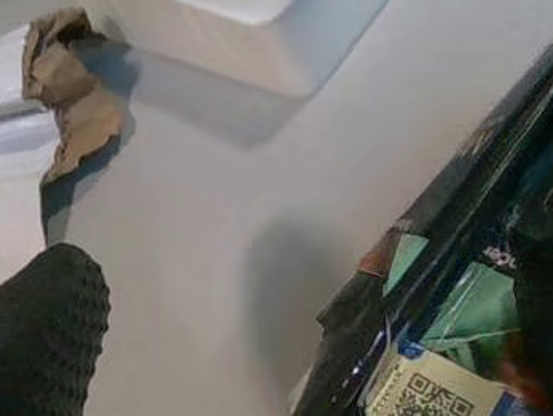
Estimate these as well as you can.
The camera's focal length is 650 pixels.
i need the depth for the spot at (179,112)
Answer: Approximately 20.1 centimeters
Depth to the spot at (523,15), please.
Answer: Approximately 16.4 centimeters
I'd like the distance from the camera to the spot at (209,193).
Answer: Approximately 17.8 centimeters
